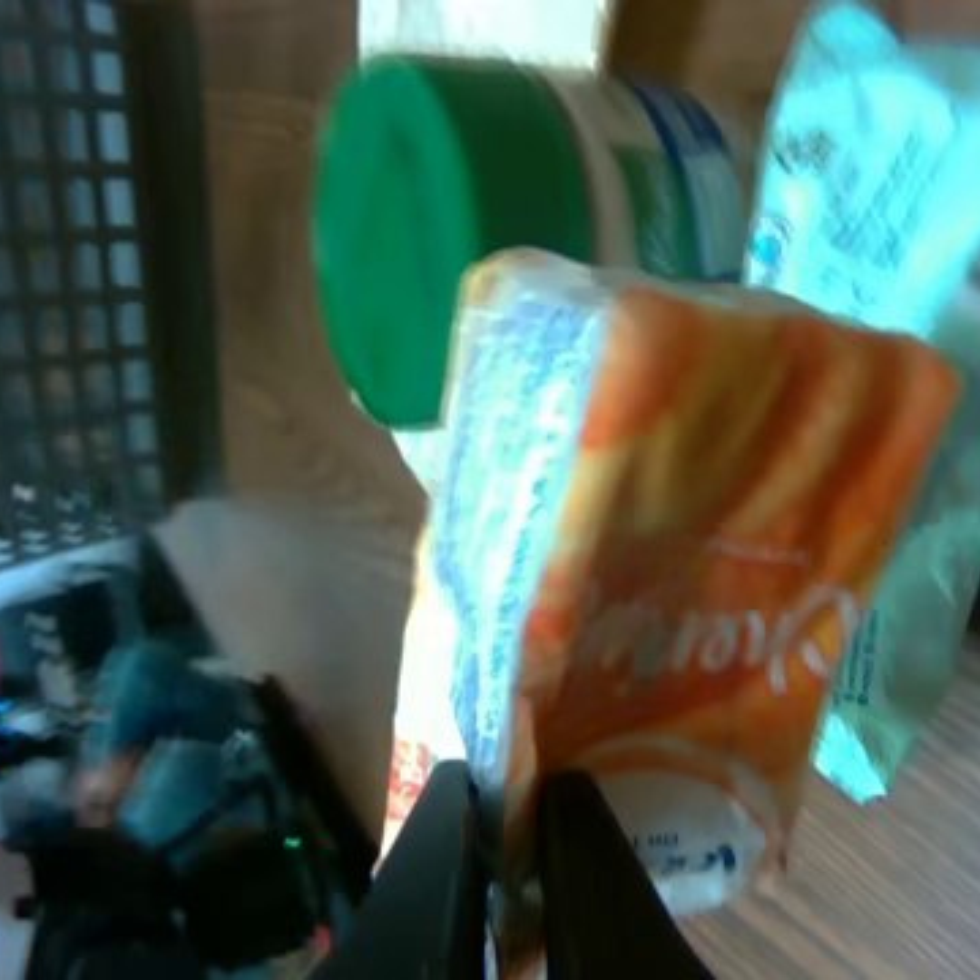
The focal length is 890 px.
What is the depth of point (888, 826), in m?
0.186
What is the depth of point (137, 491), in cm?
59.7
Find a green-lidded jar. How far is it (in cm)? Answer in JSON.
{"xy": [488, 153], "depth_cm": 13.3}
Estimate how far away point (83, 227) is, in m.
0.509
